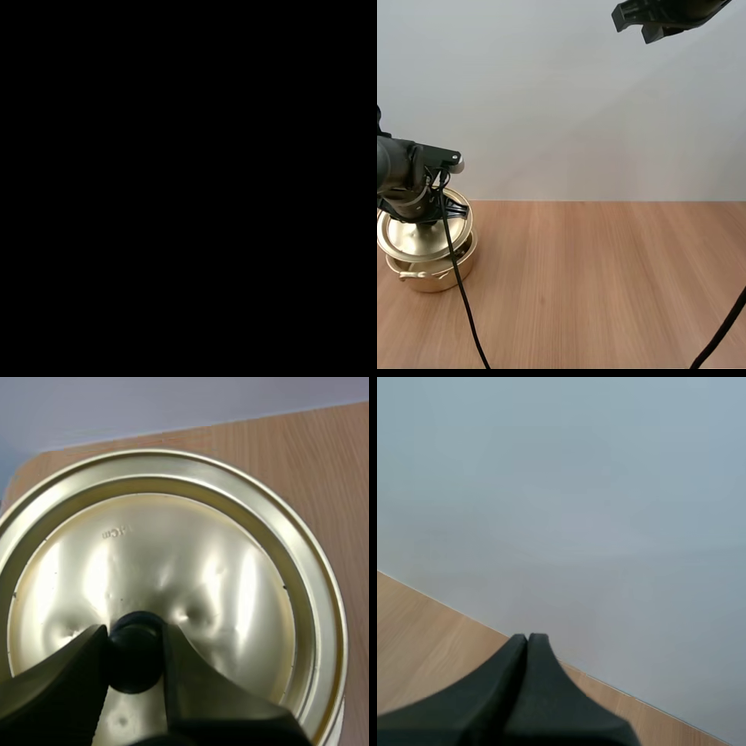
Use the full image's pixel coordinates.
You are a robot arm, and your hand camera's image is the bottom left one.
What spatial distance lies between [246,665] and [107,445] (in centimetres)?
30.3

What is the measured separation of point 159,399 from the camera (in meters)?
0.29

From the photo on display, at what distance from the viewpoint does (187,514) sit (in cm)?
15.3

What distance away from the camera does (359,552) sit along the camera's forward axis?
245mm

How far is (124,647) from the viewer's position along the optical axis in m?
0.11

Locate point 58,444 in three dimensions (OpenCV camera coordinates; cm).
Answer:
(-15.5, -14.4, 35.7)

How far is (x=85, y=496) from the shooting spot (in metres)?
0.15

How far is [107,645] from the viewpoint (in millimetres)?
116

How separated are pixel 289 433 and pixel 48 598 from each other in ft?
0.89

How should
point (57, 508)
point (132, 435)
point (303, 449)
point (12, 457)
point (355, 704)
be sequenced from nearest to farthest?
point (57, 508) < point (355, 704) < point (303, 449) < point (132, 435) < point (12, 457)

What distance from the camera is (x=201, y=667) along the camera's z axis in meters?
0.08

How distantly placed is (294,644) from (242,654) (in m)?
0.03

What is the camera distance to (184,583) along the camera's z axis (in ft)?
0.49

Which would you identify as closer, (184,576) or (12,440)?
(184,576)

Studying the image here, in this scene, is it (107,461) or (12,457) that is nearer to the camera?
(107,461)

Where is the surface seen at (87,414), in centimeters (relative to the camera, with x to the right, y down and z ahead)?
(-10.4, -15.8, 31.2)

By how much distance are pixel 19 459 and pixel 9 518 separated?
29.7cm
